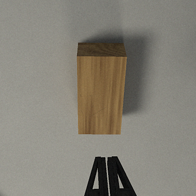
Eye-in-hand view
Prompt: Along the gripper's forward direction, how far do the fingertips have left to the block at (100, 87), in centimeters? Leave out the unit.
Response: 5.5

